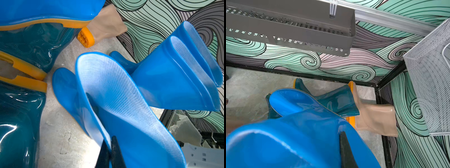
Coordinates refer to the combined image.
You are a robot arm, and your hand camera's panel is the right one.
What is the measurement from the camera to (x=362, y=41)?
40.9 cm

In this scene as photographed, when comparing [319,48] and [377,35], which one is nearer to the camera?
[319,48]

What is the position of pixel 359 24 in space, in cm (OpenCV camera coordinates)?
(7.8, -20.5, 34.8)

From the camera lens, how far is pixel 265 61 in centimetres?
53.9

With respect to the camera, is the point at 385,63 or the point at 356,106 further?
the point at 385,63

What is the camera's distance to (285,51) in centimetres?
47.9

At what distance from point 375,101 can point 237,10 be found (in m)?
0.708

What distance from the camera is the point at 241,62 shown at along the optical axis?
0.554 meters

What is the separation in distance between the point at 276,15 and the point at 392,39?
42.6 centimetres

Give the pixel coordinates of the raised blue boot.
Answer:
(293, 138)

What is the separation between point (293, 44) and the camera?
0.241 m

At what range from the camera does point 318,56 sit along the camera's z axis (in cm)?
50.0

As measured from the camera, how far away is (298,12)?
28.2 cm

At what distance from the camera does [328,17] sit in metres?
0.293

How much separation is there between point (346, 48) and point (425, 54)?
0.887ft

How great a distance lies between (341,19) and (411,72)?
30.8 cm

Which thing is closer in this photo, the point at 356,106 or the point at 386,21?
the point at 386,21

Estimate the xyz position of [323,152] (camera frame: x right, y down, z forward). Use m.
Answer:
(-0.010, 0.042, 0.062)
